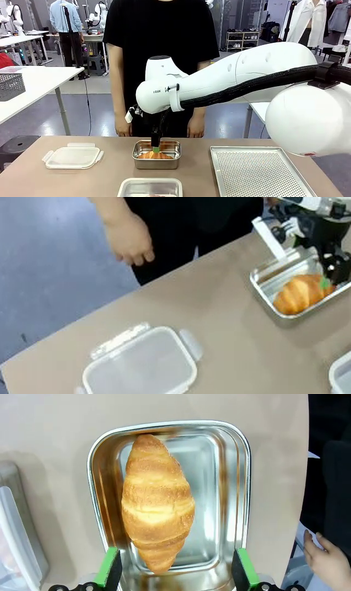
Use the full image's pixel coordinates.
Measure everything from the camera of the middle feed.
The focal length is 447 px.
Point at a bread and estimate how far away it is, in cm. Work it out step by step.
Pixel: (298, 292)
Endpoints: (292, 278), (310, 306)
Size in the image = sqrt((310 - 292)^2 + (306 - 278)^2) = 33 px
True size ≈ 6.0 cm
Distance from the camera = focal length * true size / size in the image = 447 * 6.0 / 33 = 81.3 cm
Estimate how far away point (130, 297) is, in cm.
84.3
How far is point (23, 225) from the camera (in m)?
2.106
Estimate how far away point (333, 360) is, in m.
0.781
